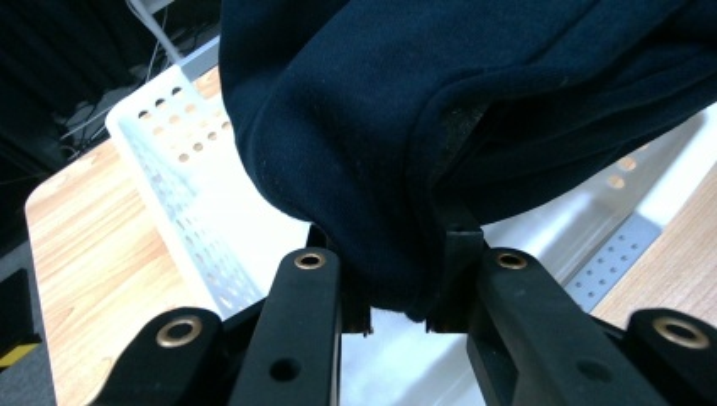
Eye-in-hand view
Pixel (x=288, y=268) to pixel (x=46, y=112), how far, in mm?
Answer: 2187 millimetres.
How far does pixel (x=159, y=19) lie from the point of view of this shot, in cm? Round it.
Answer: 178 centimetres.
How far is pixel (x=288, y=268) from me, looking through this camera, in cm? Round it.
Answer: 7 centimetres.
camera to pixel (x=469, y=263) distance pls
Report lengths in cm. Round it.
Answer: 8 centimetres.
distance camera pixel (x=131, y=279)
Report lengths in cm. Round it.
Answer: 28 centimetres.
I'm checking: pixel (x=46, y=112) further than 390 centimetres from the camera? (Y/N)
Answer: N.
